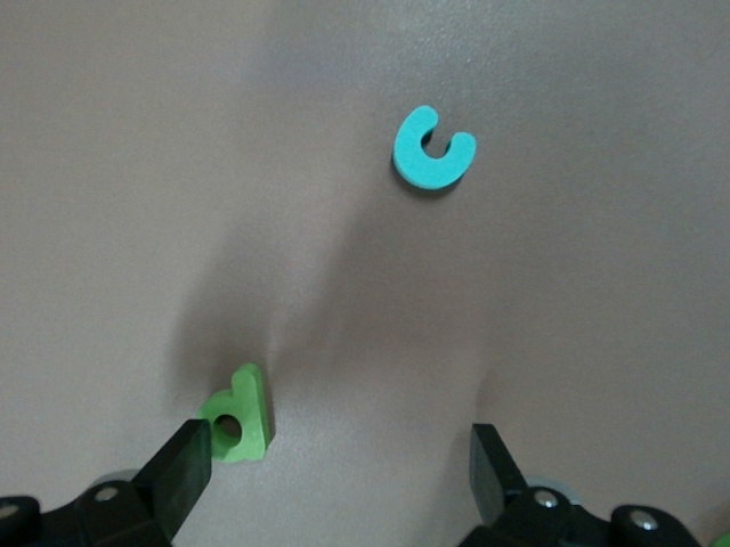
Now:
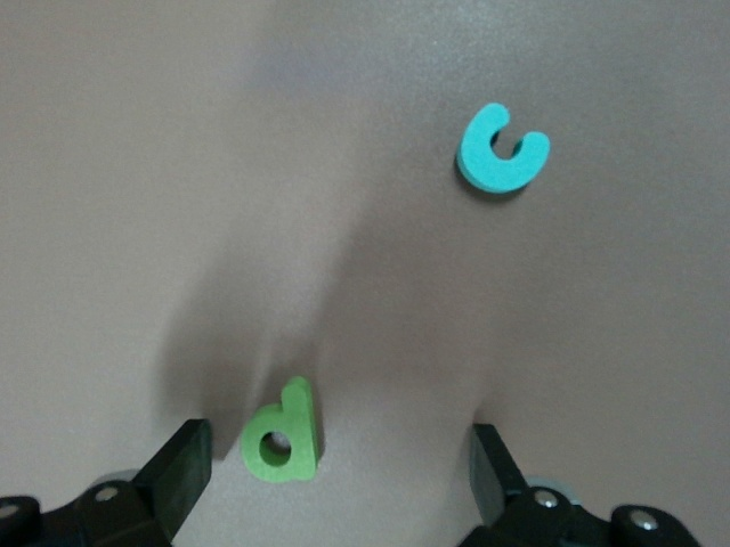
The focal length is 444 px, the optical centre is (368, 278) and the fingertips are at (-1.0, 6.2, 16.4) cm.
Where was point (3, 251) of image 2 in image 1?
out of view
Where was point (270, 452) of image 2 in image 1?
[224, 434]
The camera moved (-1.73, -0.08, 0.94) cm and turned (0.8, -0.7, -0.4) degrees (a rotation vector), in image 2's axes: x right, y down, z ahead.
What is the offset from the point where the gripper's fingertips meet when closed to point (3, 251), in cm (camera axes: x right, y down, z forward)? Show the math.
In image 1: out of view, so can't triangulate
Depth by eye: about 14.7 cm
Right of the camera = (x - centre x) * depth / focal length = (3 - 368) * 14.7 / 444 = -12.1 cm
Down from the camera = (y - centre y) * depth / focal length = (251 - 278) * 14.7 / 444 = -0.9 cm
From the fingertips = (right, down, depth) - fingertips = (-12.1, -0.9, 14.7) - (-1.0, 6.2, 16.4) = (-11.1, -7.1, -1.7) cm
Would the fingertips close on that exact spot? no
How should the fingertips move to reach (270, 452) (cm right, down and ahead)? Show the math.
In image 1: (224, 434)
Lens distortion: small
Without the rotation = (224, 434) rotated by (-0.8, 0.7, 0.4) degrees = (228, 439)
Shift in x = 228 - 270 = -42 px
Pixels from centre = 228 - 368 = -140 px
Depth = (focal length * move right - pixels from centre * move ahead) / shift = (444 * (-1.73) - (-140) * 0.94) / (-42) = (-768.12 - (-131.6)) / (-42) = -636.52 / (-42) = 15.2 cm
Right of the camera = (x - centre x) * depth / focal length = (270 - 368) * 15.2 / 444 = -3.4 cm
Down from the camera = (y - centre y) * depth / focal length = (452 - 278) * 15.2 / 444 = 6.0 cm
From the fingertips = (right, down, depth) - fingertips = (-3.4, 6.0, 15.2) - (-1.0, 6.2, 16.4) = (-2.4, -0.2, -1.2) cm
Would the fingertips close on that exact spot? maybe
